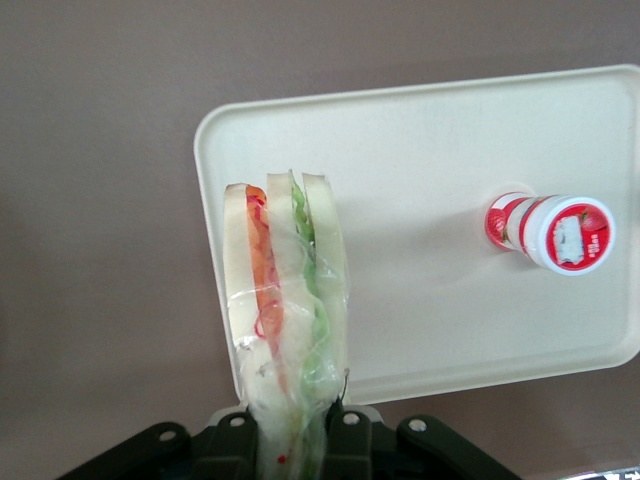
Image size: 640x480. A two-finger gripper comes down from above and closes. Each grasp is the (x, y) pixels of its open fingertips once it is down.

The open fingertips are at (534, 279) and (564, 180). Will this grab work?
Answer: Yes

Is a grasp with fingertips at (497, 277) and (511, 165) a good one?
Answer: No

